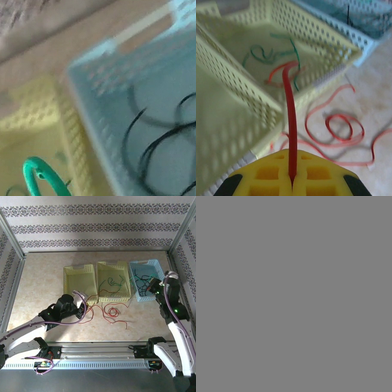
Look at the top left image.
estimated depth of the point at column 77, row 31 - 57.1 centimeters
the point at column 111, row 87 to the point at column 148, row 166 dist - 11.9 centimeters
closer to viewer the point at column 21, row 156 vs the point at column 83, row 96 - The point at column 83, row 96
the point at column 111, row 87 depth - 44.4 centimeters
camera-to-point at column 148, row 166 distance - 37.6 centimeters
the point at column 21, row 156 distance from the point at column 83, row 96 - 14.1 centimeters
